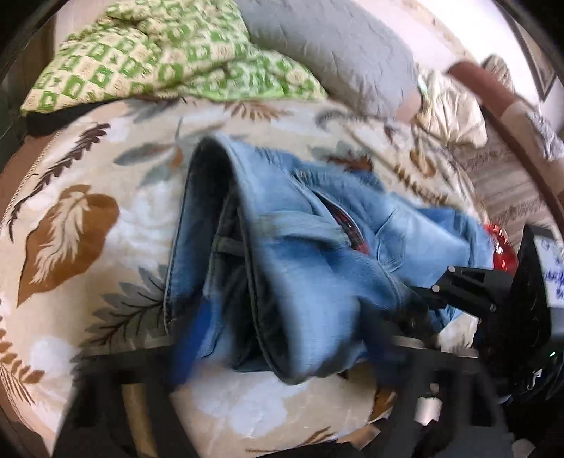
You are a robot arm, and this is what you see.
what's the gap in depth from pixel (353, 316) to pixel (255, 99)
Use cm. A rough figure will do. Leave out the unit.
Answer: 25
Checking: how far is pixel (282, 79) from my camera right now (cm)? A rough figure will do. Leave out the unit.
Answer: 39
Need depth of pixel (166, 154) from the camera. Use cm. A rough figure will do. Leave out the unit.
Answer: 22
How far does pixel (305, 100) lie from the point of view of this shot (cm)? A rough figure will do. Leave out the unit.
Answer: 42
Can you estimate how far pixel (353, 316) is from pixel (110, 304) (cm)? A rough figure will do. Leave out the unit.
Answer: 17
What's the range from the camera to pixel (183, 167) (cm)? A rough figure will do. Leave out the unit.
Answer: 22
